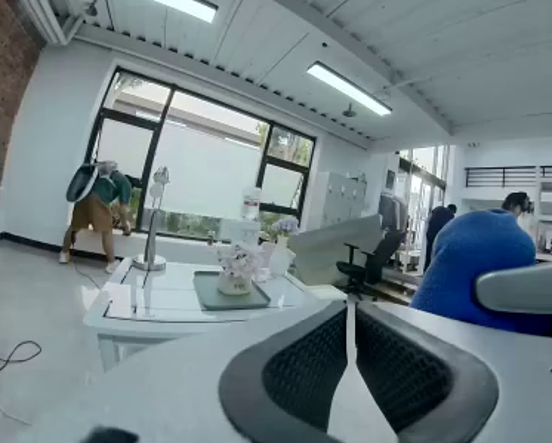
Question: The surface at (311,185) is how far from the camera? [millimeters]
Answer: 4090 millimeters.

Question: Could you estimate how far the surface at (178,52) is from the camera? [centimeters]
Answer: 271.8 centimeters.

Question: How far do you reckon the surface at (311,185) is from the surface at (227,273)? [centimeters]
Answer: 346.7 centimeters.

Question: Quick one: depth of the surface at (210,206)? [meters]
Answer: 3.733 meters.

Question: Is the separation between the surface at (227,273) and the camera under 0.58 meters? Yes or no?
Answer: No.

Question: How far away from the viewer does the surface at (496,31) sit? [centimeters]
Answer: 82.9 centimeters.

